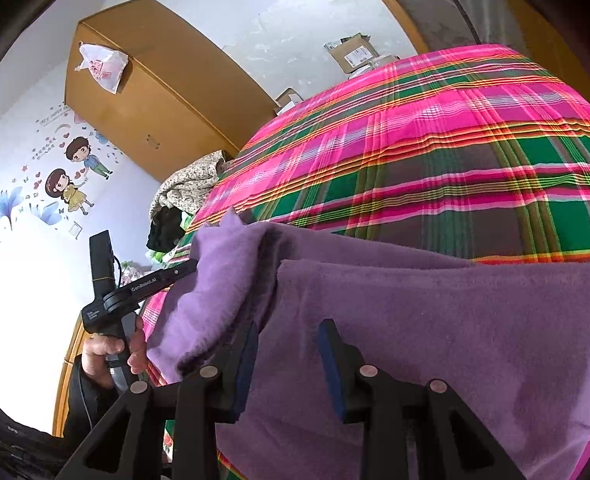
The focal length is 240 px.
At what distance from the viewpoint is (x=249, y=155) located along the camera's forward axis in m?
0.547

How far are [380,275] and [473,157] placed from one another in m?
0.138

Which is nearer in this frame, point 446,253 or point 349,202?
point 446,253

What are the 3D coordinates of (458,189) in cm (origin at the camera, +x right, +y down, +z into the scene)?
(11.9, -4.0, 14.0)

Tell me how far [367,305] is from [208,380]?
0.083 meters

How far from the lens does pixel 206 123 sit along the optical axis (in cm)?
100.6

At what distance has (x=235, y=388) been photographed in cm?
6.7

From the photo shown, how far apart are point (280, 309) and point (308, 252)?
46mm

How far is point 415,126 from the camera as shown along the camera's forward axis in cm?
21.3

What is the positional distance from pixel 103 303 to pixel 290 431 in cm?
24.6

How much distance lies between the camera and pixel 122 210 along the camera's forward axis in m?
1.323

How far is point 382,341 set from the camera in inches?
3.90

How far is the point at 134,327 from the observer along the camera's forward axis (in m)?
0.237

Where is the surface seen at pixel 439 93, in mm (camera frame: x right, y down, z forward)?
(190, -200, 224)

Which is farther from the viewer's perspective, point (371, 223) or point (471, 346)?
point (371, 223)

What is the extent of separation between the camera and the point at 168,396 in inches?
2.38

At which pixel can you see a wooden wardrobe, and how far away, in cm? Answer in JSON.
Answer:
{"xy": [156, 105], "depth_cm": 92.6}

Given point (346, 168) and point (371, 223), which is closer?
point (371, 223)
